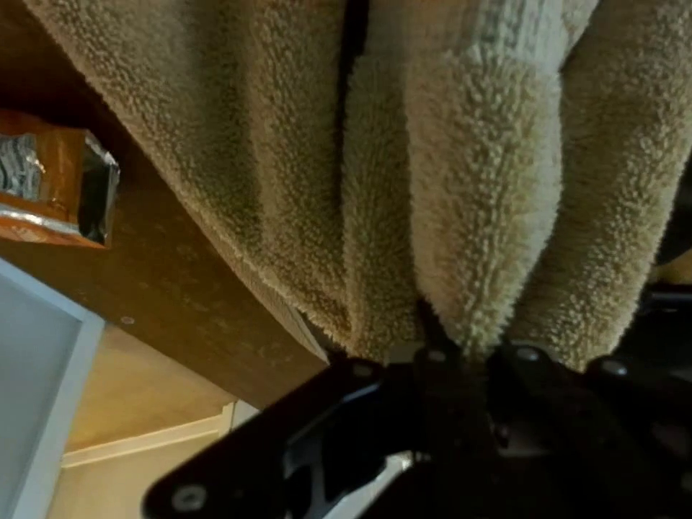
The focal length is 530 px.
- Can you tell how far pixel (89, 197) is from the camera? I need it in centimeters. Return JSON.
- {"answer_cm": 39.7}
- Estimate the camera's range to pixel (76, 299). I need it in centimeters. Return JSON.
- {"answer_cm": 57.1}
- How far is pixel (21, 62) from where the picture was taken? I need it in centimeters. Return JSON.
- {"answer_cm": 35.3}
